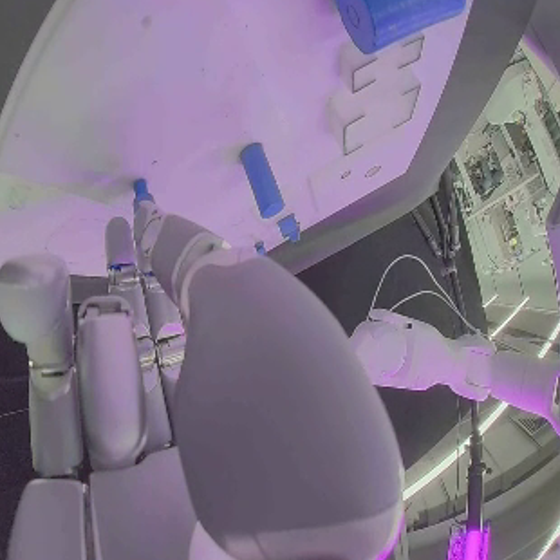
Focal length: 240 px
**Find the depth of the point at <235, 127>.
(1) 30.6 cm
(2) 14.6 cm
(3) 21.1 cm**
2

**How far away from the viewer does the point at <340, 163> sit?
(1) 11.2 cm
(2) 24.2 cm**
2

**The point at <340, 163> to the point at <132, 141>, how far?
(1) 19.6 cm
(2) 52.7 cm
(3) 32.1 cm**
1

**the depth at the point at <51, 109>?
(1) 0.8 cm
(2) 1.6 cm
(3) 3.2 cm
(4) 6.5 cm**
4

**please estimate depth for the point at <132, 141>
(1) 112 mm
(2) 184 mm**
1

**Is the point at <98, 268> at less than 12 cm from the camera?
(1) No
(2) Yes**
1

